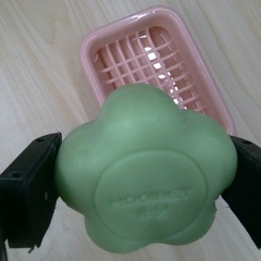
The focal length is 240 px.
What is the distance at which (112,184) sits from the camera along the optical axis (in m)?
0.069

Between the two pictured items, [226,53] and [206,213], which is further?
[226,53]

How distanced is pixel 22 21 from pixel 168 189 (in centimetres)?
20.8

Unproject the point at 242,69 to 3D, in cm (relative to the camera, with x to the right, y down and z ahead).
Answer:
(9.9, -5.4, 21.5)

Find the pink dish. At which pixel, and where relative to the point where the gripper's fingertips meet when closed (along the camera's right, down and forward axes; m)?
(151,60), offset (0.015, -0.064, 0.081)

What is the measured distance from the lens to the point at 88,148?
0.071 meters

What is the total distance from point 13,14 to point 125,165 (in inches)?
8.17

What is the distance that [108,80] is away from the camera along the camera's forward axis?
18.3cm

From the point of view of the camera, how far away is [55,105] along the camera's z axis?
20.0 centimetres

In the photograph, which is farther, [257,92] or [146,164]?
[257,92]

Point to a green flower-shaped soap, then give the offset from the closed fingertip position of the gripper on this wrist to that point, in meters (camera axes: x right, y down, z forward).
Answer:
(145, 173), offset (0.002, 0.006, -0.044)

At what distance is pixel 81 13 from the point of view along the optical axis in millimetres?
210

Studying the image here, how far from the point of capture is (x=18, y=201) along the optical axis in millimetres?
63

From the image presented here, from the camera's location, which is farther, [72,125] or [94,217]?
[72,125]

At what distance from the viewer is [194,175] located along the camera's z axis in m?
0.071

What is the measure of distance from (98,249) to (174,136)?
16.0 cm

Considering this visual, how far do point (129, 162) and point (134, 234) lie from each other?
0.026m

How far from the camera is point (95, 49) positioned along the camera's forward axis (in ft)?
0.582

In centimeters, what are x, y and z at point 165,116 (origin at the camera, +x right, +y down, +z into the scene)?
(1.0, -0.4, 6.8)
